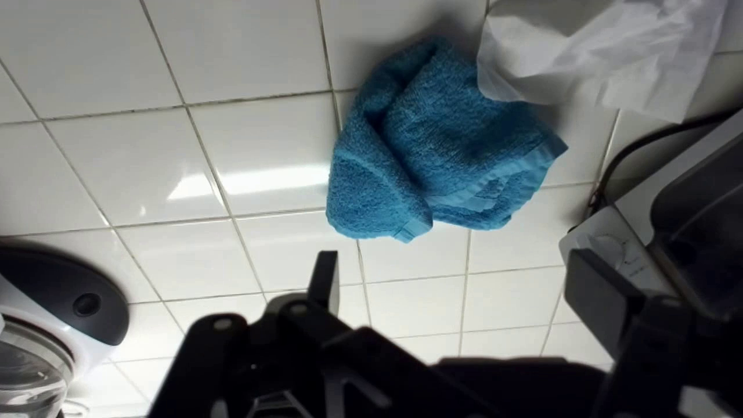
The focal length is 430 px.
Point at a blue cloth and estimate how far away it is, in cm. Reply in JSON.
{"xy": [447, 140], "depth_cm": 30.7}
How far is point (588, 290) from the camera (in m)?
0.14
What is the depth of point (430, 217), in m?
0.34
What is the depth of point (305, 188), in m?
0.38
